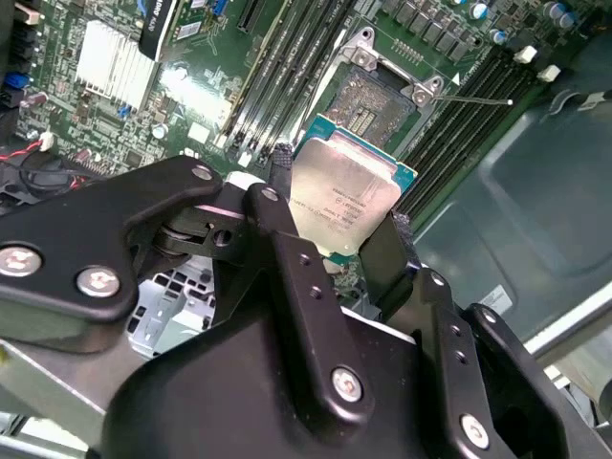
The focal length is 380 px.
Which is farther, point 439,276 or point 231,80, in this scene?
point 231,80

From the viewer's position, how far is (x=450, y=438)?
0.063m

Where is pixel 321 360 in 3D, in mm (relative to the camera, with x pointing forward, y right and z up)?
(63, 3, -22)

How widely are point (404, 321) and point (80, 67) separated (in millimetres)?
258

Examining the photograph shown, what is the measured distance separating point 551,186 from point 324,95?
0.147m

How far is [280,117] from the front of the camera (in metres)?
0.263

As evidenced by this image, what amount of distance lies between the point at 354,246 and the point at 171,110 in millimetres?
183

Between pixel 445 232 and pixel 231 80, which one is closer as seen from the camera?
pixel 231 80

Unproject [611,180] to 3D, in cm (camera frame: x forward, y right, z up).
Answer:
(17.5, 14.3, 2.2)

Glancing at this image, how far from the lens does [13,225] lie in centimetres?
6.2

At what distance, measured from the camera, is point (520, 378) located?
93 millimetres

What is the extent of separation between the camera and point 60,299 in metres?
0.055

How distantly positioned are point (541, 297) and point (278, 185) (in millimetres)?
139

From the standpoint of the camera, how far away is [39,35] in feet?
0.801

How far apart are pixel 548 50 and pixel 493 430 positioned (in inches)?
9.75

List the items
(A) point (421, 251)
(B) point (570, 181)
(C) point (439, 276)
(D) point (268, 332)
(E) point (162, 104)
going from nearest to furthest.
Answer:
(D) point (268, 332) → (C) point (439, 276) → (B) point (570, 181) → (E) point (162, 104) → (A) point (421, 251)

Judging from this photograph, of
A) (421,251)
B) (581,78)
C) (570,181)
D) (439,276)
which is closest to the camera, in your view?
(439,276)

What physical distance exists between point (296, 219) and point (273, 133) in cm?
13.6

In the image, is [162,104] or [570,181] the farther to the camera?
[162,104]

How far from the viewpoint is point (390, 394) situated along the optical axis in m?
0.074

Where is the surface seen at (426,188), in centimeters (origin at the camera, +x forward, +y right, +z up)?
(28.8, 9.2, 2.9)

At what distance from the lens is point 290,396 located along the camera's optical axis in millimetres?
63

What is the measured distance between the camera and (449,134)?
264 millimetres
